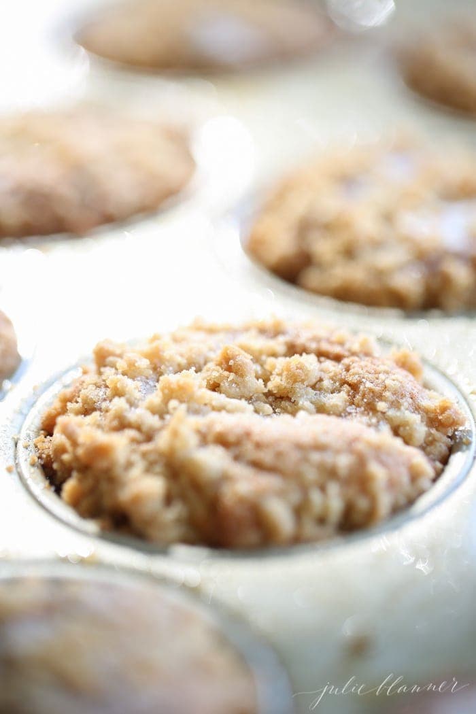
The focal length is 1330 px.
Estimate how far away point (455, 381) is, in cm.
24.1
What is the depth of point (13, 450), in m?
0.222
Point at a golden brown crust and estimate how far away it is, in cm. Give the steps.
Position in the image: (246, 434)
Opposite edges: (35, 441), (460, 423)
Size in the image = √((460 - 35)² + (441 - 423)²) = 425 px
True size ≈ 6.7 cm
Depth = focal length · true size / size in the image = 1330 · 6.7 / 425 = 21.0 cm
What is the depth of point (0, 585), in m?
0.192
